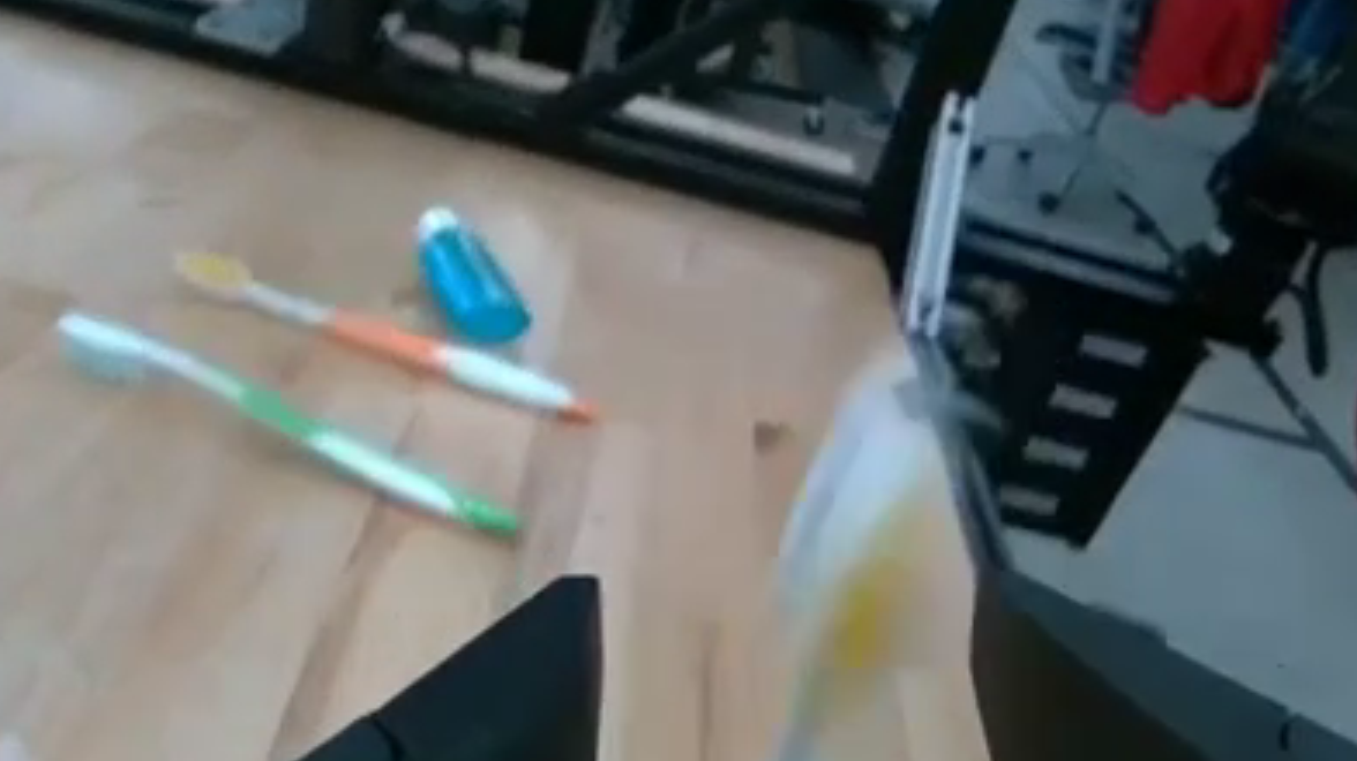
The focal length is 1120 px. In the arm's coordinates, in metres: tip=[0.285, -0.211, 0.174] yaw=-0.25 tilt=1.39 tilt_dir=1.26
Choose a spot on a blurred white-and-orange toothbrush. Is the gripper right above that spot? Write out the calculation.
Blurred white-and-orange toothbrush: pixel (849, 596)
Going straight down, the gripper lands: below the picture
Gap right in the picture ≈ 0.114 m
Gap up in the picture ≈ 0.243 m
Picture right, in the arm's axes = (cos(yaw), sin(yaw)) = (cos(-0.25), sin(-0.25)) = (0.969, -0.247)
Picture up, in the arm's axes = (-sin(yaw), cos(yaw)) = (0.247, 0.969)
Move = gap right × picture right + gap up × picture up = 0.114 × (0.969, -0.247) + 0.243 × (0.247, 0.969) = (0.170, 0.207) m
New position = tip + move = (0.285, -0.211) + (0.170, 0.207) = (0.455, -0.004) m
Distance to move = √(0.170² + 0.207²) = 0.268 m
Lined up (within 0.02 m)? 0.268 ≥ 0.02, so no
